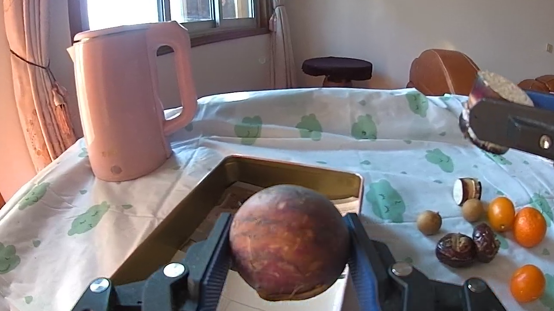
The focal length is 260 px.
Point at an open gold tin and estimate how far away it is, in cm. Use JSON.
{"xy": [252, 177], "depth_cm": 29.1}
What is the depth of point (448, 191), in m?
0.28
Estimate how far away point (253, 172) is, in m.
0.29
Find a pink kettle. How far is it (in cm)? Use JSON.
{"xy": [128, 99], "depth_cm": 29.9}
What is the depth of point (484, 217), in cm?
23.3
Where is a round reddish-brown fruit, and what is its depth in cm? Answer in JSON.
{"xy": [289, 241], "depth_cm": 8.3}
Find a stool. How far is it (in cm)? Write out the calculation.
Position in the image: (336, 70)
Edge pixels: (302, 71), (372, 72)
Size in the image = √((372 - 302)² + (72 - 71)²) = 70 px
Real size ≈ 56.8 cm
Depth = focal length · real size / size in the image = 260 · 56.8 / 70 = 211.0 cm
